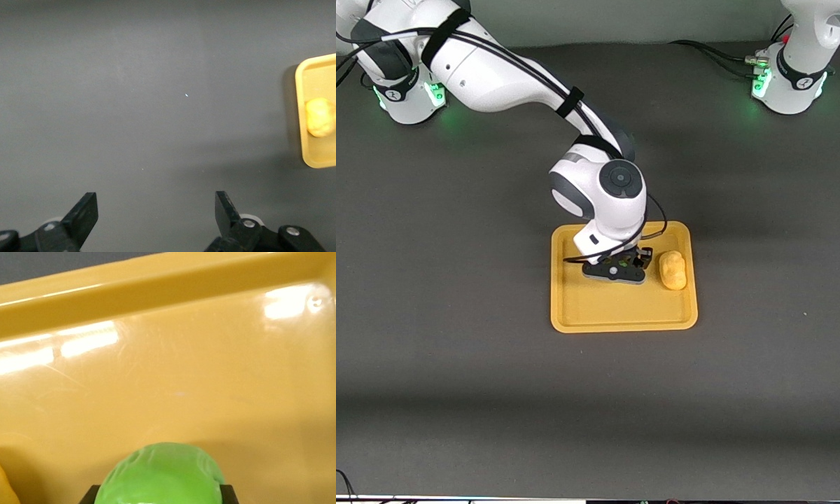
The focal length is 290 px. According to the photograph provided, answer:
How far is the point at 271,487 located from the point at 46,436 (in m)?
0.16

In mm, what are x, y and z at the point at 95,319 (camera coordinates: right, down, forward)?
(-51, -40, 209)

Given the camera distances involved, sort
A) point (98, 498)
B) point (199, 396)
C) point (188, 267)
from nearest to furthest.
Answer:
point (98, 498), point (188, 267), point (199, 396)

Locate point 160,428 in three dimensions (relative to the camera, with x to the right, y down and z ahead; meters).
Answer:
(-0.006, 0.036, 0.205)

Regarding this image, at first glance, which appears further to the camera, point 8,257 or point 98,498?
point 8,257

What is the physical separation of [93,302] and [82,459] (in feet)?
0.36

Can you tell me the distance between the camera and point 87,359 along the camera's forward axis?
0.21 meters

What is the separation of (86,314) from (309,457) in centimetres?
18.5

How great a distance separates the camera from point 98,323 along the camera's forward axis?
0.687 feet

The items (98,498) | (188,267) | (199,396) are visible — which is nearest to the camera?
(98,498)

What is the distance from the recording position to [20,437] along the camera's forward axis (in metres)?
0.21

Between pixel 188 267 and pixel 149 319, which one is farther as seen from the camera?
pixel 149 319

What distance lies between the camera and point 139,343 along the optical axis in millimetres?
208

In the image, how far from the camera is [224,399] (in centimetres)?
20.4

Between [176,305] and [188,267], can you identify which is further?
[176,305]

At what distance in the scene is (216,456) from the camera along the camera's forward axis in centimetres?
20.3

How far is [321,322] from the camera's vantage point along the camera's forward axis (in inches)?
7.98

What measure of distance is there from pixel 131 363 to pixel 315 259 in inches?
5.46

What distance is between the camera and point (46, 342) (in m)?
0.21

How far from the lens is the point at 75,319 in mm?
207

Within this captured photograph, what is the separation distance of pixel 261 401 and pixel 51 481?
16.1 centimetres

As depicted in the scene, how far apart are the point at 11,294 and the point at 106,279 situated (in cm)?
5.9

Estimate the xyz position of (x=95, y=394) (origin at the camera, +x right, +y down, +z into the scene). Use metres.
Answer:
(-0.051, 0.012, 0.207)
